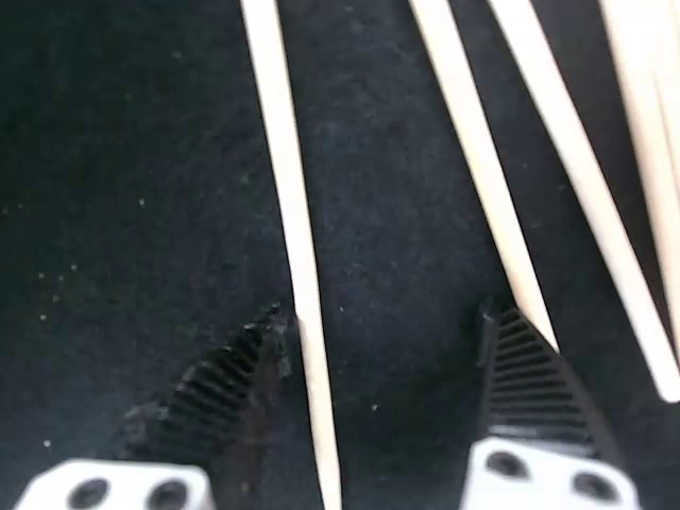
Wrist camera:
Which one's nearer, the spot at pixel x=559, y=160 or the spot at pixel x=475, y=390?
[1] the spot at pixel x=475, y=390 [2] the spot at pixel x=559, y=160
2
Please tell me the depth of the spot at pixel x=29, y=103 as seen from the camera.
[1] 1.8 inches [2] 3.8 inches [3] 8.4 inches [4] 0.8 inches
2
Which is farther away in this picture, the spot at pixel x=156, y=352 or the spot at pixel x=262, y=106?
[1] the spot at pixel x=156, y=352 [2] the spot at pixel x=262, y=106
1
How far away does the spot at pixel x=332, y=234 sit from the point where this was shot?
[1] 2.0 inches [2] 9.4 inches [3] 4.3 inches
3
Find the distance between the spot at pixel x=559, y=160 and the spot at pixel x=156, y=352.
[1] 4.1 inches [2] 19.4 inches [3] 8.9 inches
1
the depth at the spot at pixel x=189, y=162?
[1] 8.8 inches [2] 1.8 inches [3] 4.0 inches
3
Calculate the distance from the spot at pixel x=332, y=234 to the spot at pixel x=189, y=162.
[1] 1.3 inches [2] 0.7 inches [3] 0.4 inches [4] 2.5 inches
1
